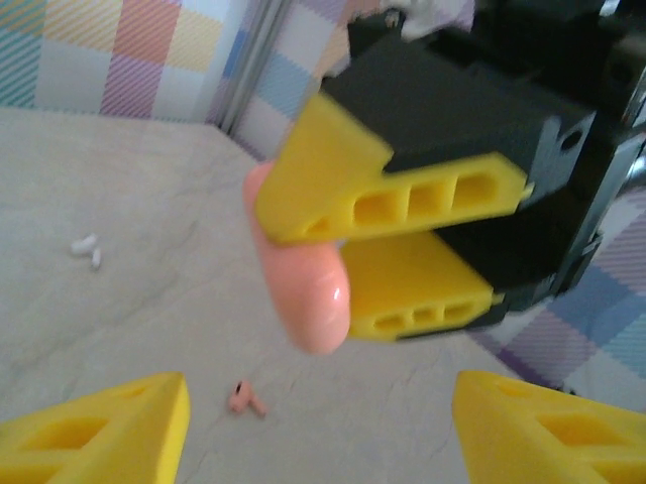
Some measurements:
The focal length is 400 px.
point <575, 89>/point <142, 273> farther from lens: point <142, 273>
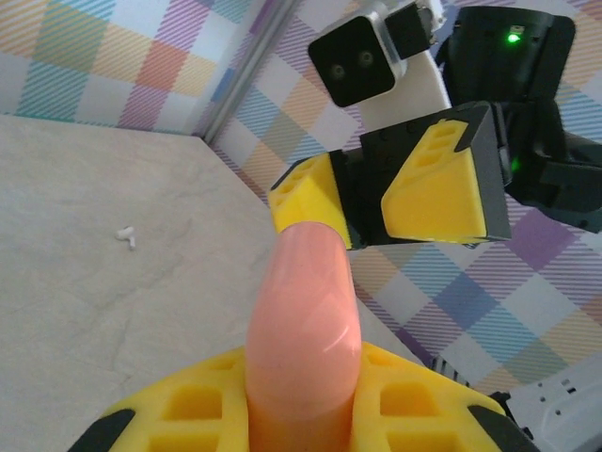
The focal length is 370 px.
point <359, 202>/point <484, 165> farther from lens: point <359, 202>
